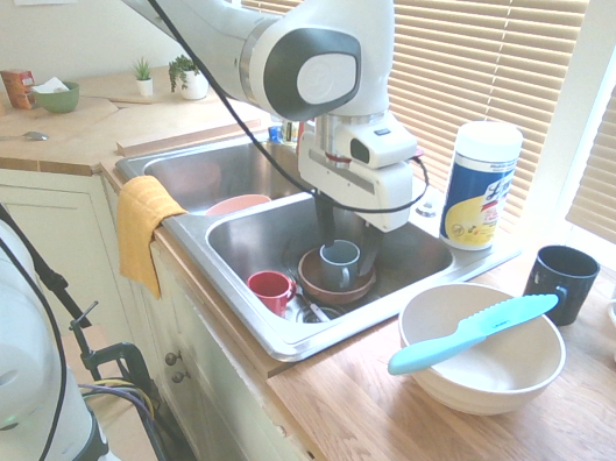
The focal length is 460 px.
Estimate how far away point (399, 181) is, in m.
0.52
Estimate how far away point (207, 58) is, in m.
0.49
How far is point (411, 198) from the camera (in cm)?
53.4
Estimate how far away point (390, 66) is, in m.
0.50
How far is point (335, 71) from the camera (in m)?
0.44
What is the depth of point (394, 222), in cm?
53.6
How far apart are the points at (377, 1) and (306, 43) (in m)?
0.10
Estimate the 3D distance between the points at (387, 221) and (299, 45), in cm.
21.6
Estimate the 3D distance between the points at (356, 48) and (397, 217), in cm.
18.7
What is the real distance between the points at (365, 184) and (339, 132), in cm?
7.1
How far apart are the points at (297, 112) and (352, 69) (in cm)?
6.8
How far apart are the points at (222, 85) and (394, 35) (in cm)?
19.3
